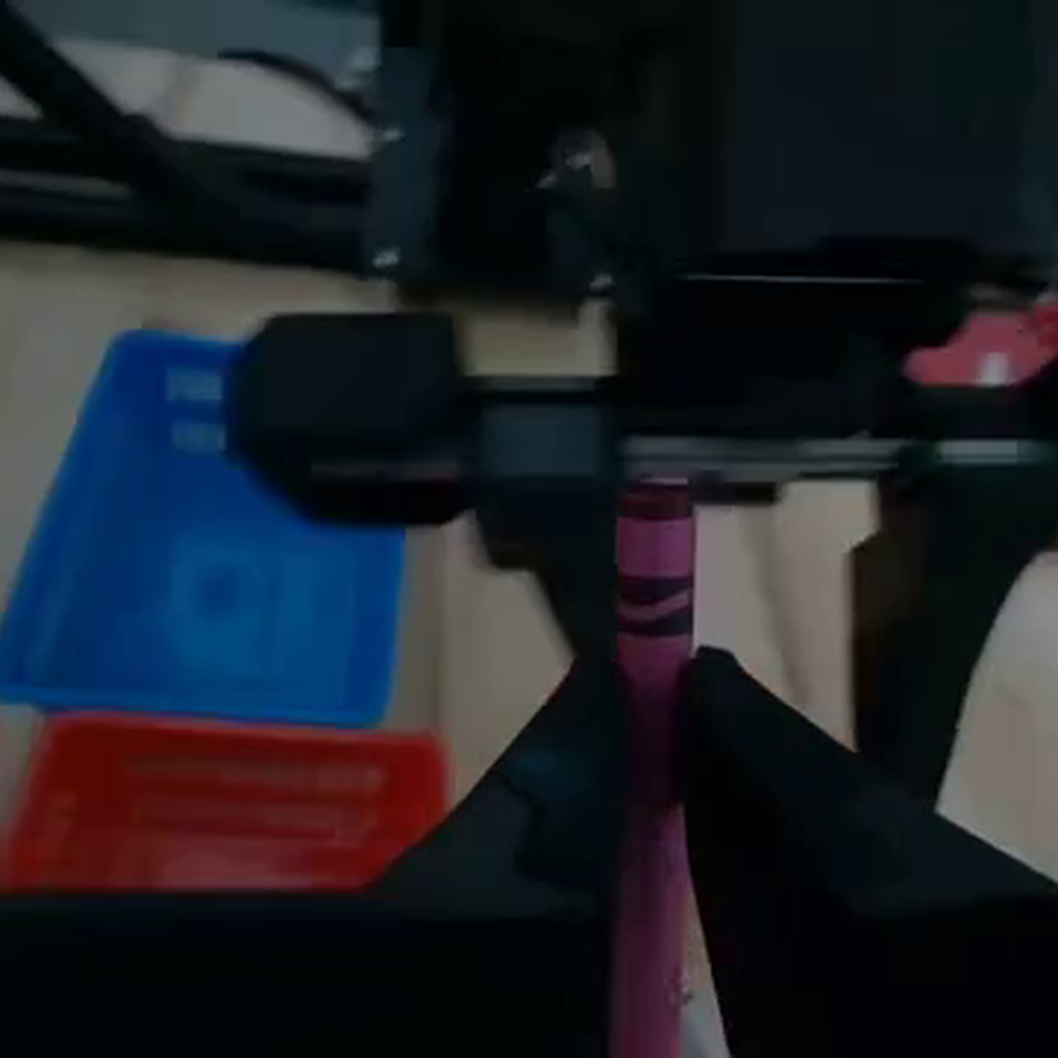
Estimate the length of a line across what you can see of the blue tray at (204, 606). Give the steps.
Physical span ≈ 11.7 cm
Opposite edges: (39, 515), (402, 549)
Span in pixels = √((402 − 39)² + (549 − 515)²) = 365 px
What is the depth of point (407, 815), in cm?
29.0
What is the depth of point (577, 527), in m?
0.16
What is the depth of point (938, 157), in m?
0.10
